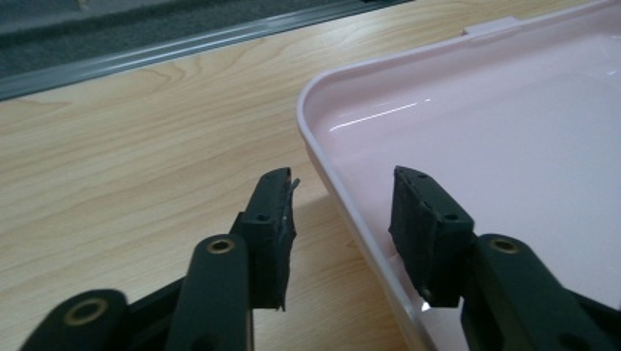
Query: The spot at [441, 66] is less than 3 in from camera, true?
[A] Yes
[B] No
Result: [B] No
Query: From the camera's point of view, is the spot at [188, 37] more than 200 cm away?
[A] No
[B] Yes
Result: [A] No
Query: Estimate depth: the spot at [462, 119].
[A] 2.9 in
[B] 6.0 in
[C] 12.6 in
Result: [B] 6.0 in
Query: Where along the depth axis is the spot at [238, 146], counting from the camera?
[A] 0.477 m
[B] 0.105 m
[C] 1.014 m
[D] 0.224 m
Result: [D] 0.224 m
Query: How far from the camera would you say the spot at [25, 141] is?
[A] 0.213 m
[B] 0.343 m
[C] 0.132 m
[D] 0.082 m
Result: [A] 0.213 m
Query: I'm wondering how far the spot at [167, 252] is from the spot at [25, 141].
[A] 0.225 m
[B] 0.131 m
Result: [B] 0.131 m
